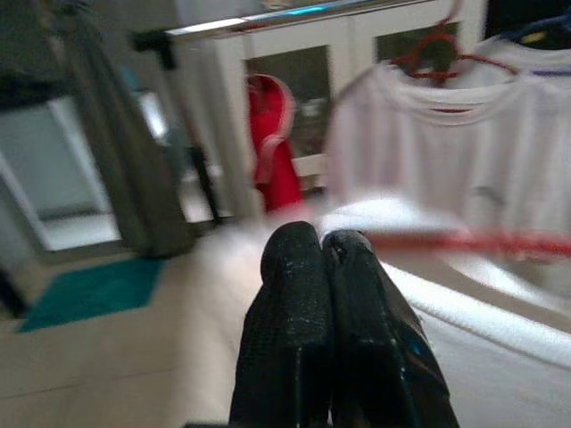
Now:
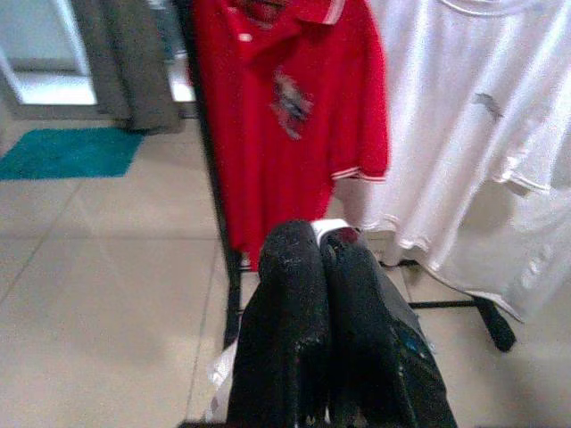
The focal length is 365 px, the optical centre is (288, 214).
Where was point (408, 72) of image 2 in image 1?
[406, 178]
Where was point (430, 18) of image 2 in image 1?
[412, 134]
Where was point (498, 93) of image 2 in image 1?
[494, 184]
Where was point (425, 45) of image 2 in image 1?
[415, 154]
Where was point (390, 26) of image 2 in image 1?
[380, 143]
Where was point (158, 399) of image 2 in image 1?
out of view
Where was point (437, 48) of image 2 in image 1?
[427, 155]
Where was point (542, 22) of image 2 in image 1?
[513, 124]
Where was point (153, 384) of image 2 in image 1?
out of view
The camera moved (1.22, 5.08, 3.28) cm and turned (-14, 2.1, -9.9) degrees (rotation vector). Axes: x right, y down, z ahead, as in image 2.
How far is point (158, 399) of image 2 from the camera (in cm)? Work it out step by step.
Match in image 1: out of view, so can't triangulate
Depth by eye ≈ 82.4 cm
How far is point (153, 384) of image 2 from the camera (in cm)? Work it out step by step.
Match in image 1: out of view, so can't triangulate
Depth by eye ≈ 84.5 cm
